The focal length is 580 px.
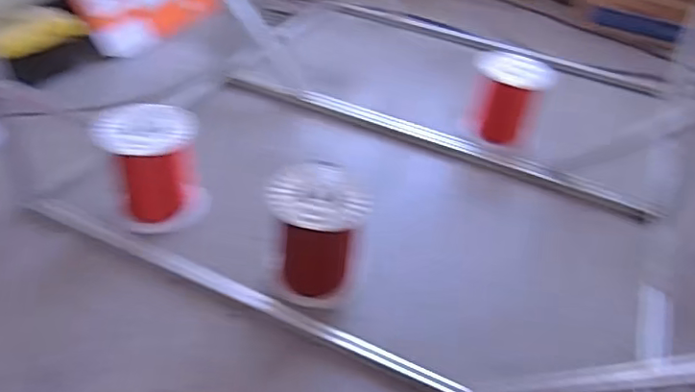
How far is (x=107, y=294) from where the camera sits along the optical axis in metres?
1.25

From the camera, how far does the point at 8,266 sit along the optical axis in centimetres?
123.3

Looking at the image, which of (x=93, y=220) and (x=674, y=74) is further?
(x=674, y=74)

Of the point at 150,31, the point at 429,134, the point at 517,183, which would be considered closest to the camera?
the point at 517,183

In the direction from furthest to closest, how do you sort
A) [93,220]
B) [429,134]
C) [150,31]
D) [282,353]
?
[150,31] → [429,134] → [93,220] → [282,353]

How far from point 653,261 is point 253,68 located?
1.29 meters

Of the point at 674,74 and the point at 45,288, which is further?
the point at 674,74

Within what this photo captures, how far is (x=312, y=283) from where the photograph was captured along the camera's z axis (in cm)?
125.9

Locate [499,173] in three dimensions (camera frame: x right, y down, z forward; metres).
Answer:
(0.447, -0.066, 1.694)

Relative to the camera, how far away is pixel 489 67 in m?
1.73

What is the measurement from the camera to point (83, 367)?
1146mm

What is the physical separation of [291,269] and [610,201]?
0.88 m

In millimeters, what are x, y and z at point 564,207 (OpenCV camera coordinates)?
(590, 30, 1564)

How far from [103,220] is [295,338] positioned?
529 millimetres

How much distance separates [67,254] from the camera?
1278mm

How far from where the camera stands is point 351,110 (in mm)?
1881

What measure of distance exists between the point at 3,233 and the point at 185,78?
30.85 inches

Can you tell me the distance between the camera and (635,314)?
4.235ft

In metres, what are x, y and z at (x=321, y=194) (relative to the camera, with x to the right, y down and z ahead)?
(-0.054, -0.003, 1.189)

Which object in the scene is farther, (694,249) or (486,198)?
(486,198)

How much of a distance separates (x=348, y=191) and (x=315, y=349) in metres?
0.34

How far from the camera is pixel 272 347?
3.961 ft

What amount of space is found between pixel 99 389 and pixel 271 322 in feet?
1.16
